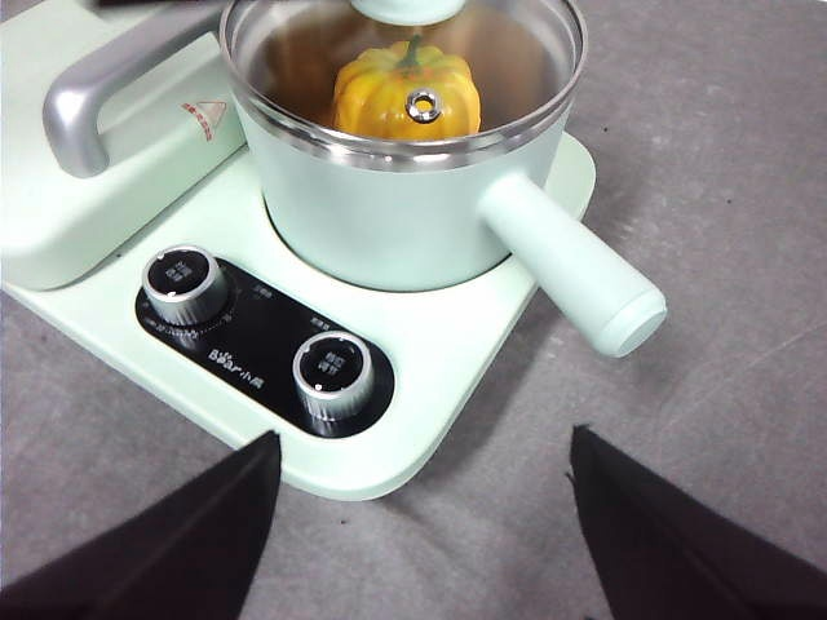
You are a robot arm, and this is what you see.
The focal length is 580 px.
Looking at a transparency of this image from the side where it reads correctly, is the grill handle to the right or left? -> Left
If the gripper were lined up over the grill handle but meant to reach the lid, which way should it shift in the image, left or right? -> Right
